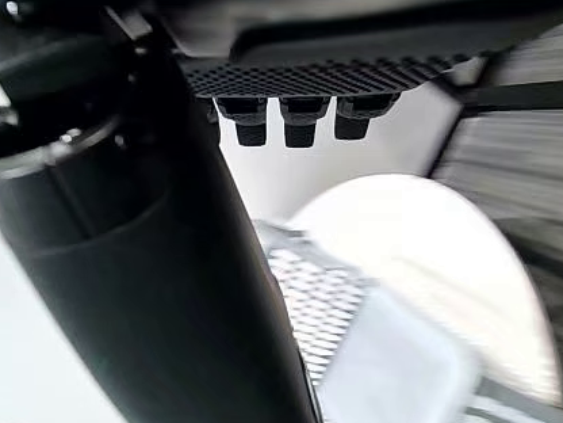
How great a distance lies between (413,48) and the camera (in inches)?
2.34

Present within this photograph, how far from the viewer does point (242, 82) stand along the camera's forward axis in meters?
0.077

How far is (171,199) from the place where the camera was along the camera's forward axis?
2.41 inches

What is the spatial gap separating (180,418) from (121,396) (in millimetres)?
12

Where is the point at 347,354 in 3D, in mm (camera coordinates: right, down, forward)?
(96, 210, 596)

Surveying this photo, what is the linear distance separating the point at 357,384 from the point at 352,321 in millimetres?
90

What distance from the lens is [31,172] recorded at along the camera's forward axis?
5.3 centimetres

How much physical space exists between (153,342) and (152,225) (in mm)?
21

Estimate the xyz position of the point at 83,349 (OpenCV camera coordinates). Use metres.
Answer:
(-0.035, 0.024, 0.070)

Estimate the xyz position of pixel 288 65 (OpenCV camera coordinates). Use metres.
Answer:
(0.001, -0.023, 0.066)

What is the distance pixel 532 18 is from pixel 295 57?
1.23 inches

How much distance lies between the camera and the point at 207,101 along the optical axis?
10.7cm

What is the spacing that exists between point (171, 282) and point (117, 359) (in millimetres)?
18

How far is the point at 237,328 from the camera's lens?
73mm

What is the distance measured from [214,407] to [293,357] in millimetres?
19

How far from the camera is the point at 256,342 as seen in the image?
0.077 metres

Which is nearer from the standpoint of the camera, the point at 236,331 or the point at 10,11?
the point at 10,11

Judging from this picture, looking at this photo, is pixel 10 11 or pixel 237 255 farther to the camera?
pixel 237 255

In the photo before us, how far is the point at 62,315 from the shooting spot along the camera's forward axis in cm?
6.6

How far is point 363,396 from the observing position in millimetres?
533

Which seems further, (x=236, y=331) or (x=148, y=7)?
(x=236, y=331)
